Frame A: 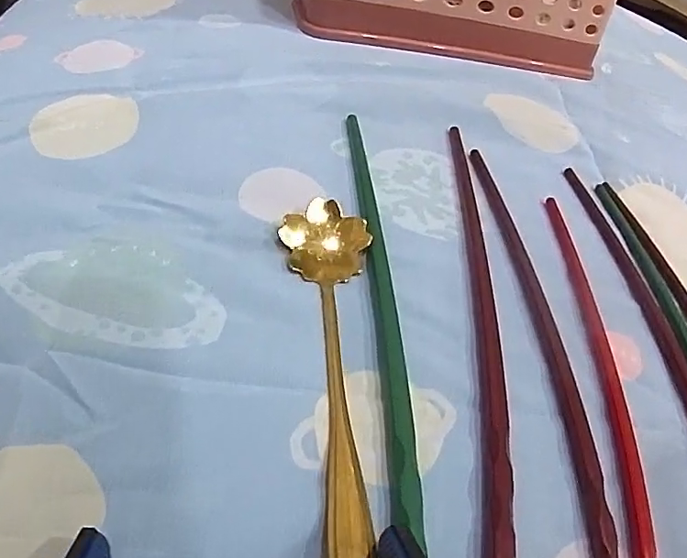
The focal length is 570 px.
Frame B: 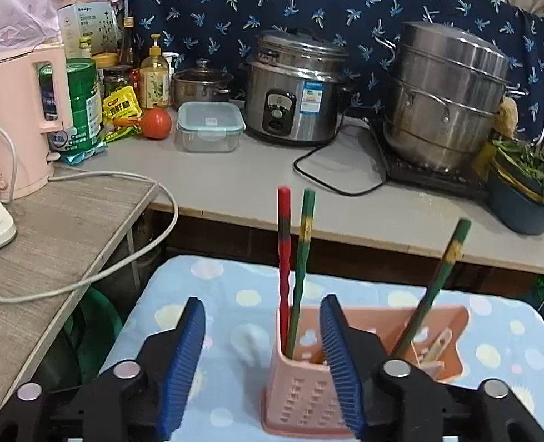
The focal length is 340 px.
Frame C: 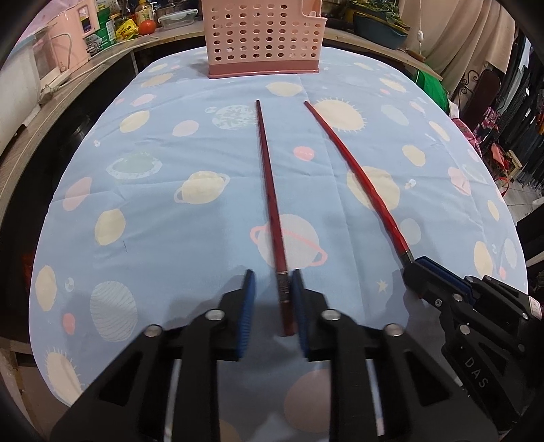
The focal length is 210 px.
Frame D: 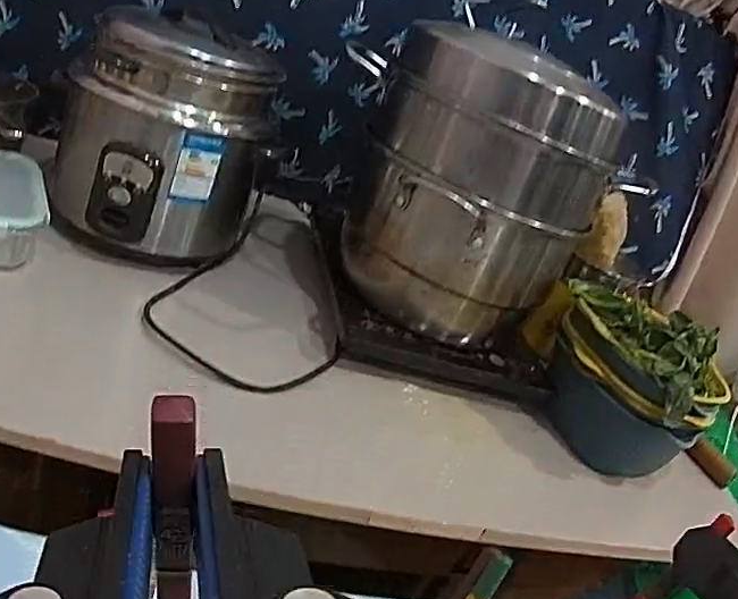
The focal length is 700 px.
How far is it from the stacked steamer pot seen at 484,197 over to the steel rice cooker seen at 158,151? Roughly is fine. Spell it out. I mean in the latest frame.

Three hundred thirty-nine millimetres

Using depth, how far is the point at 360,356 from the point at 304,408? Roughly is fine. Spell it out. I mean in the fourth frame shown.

One hundred thirty-six millimetres

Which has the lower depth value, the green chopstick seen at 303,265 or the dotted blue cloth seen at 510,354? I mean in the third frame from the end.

The green chopstick

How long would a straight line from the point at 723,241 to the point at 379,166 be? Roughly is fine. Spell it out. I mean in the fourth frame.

Six hundred seventy-five millimetres

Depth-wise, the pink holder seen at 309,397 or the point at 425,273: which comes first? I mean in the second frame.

The pink holder seen at 309,397

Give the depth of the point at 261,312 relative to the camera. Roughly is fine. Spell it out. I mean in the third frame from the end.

Four hundred forty-nine millimetres

